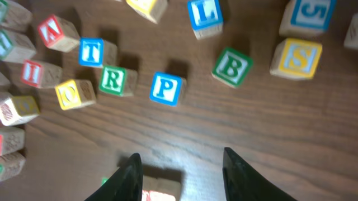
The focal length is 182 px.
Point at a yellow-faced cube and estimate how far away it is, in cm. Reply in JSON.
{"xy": [70, 94], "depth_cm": 21.6}
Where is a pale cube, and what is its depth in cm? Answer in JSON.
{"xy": [160, 187], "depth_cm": 21.1}
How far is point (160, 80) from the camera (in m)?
0.190
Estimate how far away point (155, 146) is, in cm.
22.8
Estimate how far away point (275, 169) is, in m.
0.199
